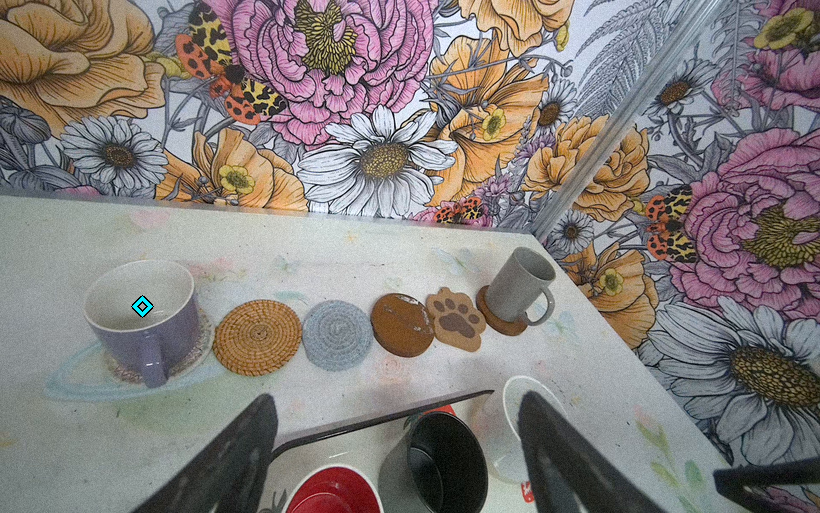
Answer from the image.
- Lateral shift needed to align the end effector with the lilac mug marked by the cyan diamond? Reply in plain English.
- The lateral offset of the lilac mug marked by the cyan diamond from the gripper fingertips is 30 centimetres left.
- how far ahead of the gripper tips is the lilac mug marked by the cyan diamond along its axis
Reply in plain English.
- The along-axis distance from the fingertips to the lilac mug marked by the cyan diamond works out to 22 centimetres.
